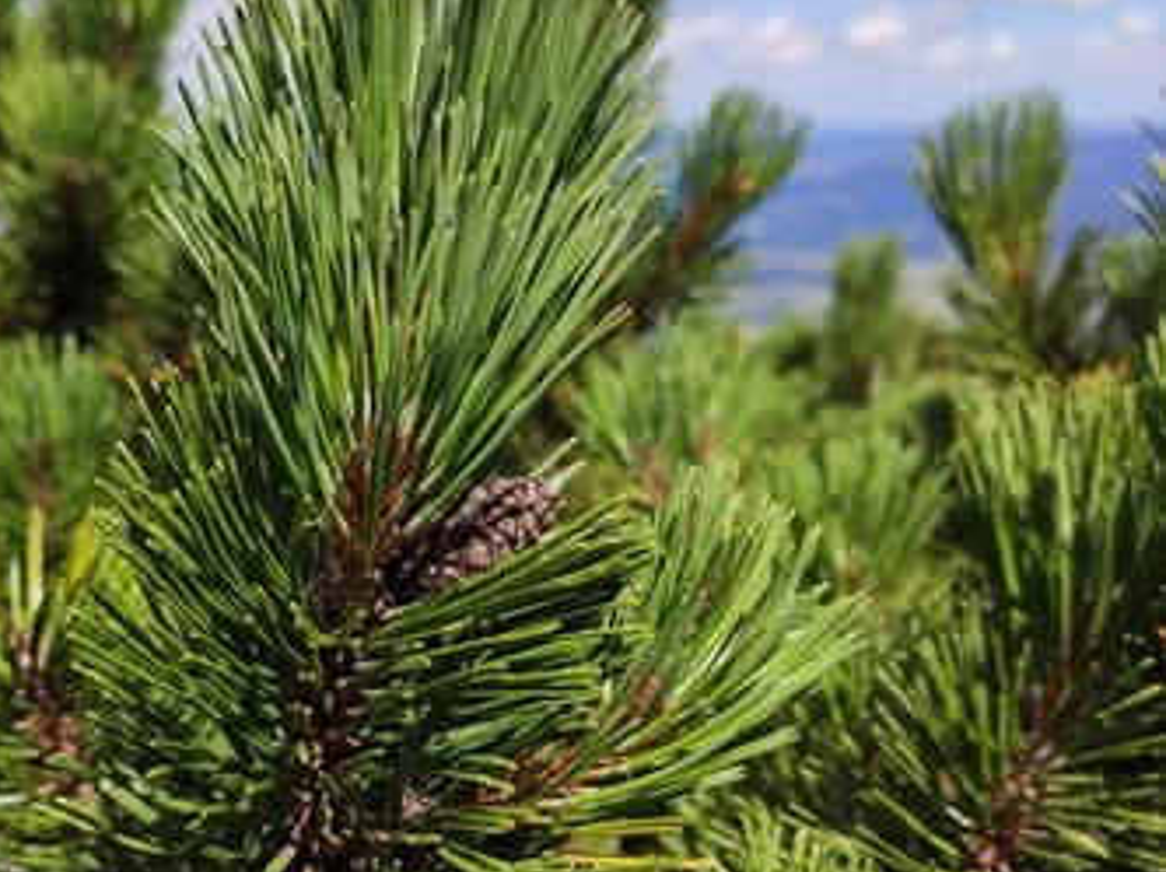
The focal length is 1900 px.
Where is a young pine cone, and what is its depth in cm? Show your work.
Pixel: (470, 537)
Endpoints: (379, 597), (551, 485)
Size in pixels = √((551 - 379)² + (597 - 485)²) = 205 px
Real size ≈ 3.3 cm
Depth = focal length × real size / size in pixels = 1900 × 3.3 / 205 = 30.6 cm
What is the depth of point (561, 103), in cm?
29.0
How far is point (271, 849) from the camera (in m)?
0.315
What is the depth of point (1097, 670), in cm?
34.4
